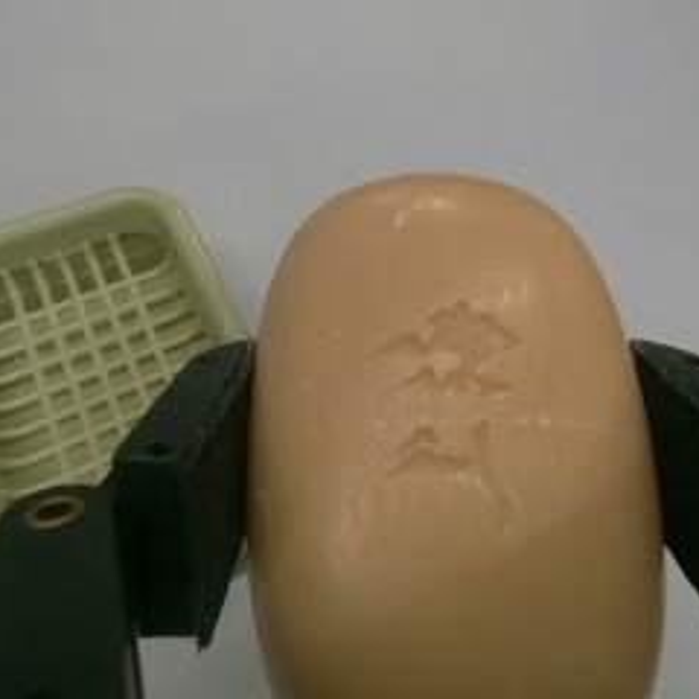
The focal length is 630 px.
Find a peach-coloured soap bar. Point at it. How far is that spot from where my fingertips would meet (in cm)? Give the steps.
Where the fingertips would meet: at (429, 391), depth ≈ 11.4 cm
Peach-coloured soap bar: at (455, 499), depth ≈ 7.2 cm
Ahead = object depth - fingertip depth = 7.2 - 11.4 = -4.2 cm
Right of the fingertips ≈ 0.0 cm
Down from the fingertips ≈ 1.0 cm
Straight-line distance = sqrt(ahead^2 + right^2 + down^2) = sqrt((-4.2)^2 + 0.0^2 + 1.0^2) = 4.3 cm
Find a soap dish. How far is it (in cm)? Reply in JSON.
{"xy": [68, 304], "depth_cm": 20.3}
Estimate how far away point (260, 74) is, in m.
0.293
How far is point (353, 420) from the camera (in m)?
0.077
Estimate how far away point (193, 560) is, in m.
0.069
